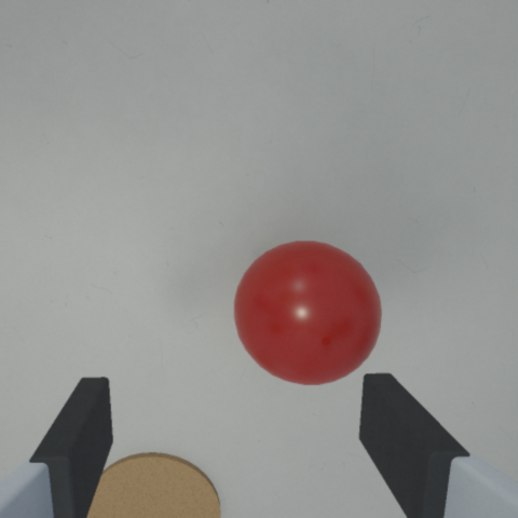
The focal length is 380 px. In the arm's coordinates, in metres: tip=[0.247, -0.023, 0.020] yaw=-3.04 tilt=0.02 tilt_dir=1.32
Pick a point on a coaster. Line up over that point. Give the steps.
Coaster: at (154, 489)
Where the gripper would land: (224, 316)
Offset right in the picture ≈ -0.044 m
Offset up in the picture ≈ -0.113 m
Picture right, in the arm's axes = (cos(yaw), sin(yaw)) = (cos(-3.04), sin(-3.04)) = (-0.995, -0.101)
Picture up, in the arm's axes = (-sin(yaw), cos(yaw)) = (0.101, -0.995)
Move = offset right × picture right + offset up × picture up = -0.044 × (-0.995, -0.101) + (-0.113) × (0.101, -0.995) = (0.032, 0.117) m
Target = tip + move = (0.247, -0.023) + (0.032, 0.117) = (0.279, 0.094) m
Distance to move = √(0.032² + 0.117²) = 0.121 m
Lined up before the move (within 0.02 m)? 0.121 ≥ 0.02, so no
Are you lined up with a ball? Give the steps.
Ball: at (308, 312)
Where the gripper would land: (224, 316)
Offset right in the picture ≈ 0.030 m
Offset up in the picture ≈ 0.026 m
Picture right, in the arm's axes = (cos(yaw), sin(yaw)) = (cos(-3.04), sin(-3.04)) = (-0.995, -0.101)
Picture up, in the arm's axes = (-sin(yaw), cos(yaw)) = (0.101, -0.995)
Move = offset right × picture right + offset up × picture up = 0.030 × (-0.995, -0.101) + 0.026 × (0.101, -0.995) = (-0.027, -0.029) m
Target = tip + move = (0.247, -0.023) + (-0.027, -0.029) = (0.220, -0.052) m
Distance to move = √((-0.027)² + (-0.029)²) = 0.040 m
Lined up (within 0.02 m)? 0.040 ≥ 0.02, so no
